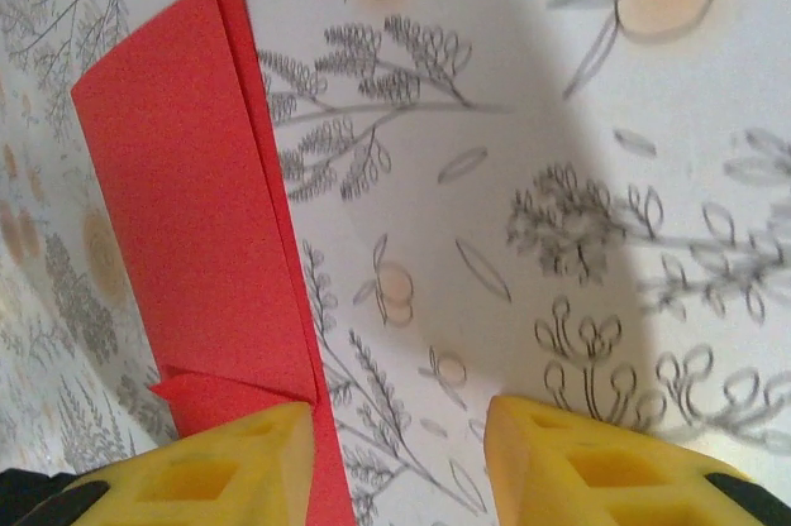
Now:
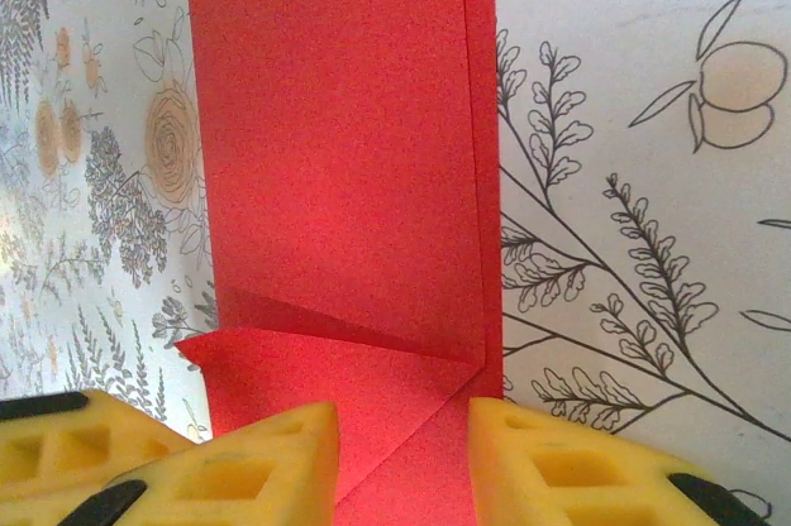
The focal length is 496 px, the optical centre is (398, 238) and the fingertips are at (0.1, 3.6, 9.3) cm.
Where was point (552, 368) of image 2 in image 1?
[346, 445]
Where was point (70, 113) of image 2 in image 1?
[25, 215]
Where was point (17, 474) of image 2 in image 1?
out of view
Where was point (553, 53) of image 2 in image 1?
[310, 247]
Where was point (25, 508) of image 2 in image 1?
out of view
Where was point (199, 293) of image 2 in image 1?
[144, 375]
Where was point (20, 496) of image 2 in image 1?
out of view
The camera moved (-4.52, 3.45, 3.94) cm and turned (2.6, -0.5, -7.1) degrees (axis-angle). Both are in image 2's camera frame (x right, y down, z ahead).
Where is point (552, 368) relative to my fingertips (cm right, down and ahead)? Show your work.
Match in image 1: (346, 445)
Lens distortion: small
Without the rotation = (346, 445) rotated by (-2.6, 0.5, 7.1) degrees = (322, 464)
Shift in x = 322 - 552 = -230 px
Pixels from centre = 322 - 398 = -76 px
Depth = (focal length * move right - pixels from centre * move ahead) / shift = (496 * (-4.52) - (-76) * 3.94) / (-230) = (-2241.92 - (-299.44)) / (-230) = -1942.48 / (-230) = 8.4 cm
Right of the camera = (x - centre x) * depth / focal length = (552 - 398) * 8.4 / 496 = 2.6 cm
Down from the camera = (y - centre y) * depth / focal length = (368 - 238) * 8.4 / 496 = 2.2 cm
From the fingertips = (right, down, depth) - fingertips = (2.6, 2.2, 8.4) - (0.1, 3.6, 9.3) = (2.5, -1.4, -0.9) cm
Between the fingers? maybe
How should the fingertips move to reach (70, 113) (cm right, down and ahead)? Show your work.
Match in image 1: (25, 215)
Lens distortion: small
Without the rotation = (25, 215) rotated by (-2.6, 0.5, 7.1) degrees = (37, 192)
Shift in y = 192 - 113 = 79 px
Pixels from centre = 192 - 238 = -46 px
Depth = (focal length * move down - pixels from centre * move ahead) / shift = (496 * 3.45 - (-46) * 3.94) / 79 = (1711.2 - (-181.24)) / 79 = 1892.44 / 79 = 24.0 cm
Right of the camera ~ -16.2 cm
Down from the camera ~ -6.1 cm
From the fingertips = (right, down, depth) - fingertips = (-16.2, -6.1, 24.0) - (0.1, 3.6, 9.3) = (-16.3, -9.7, 14.7) cm
Between the fingers? no
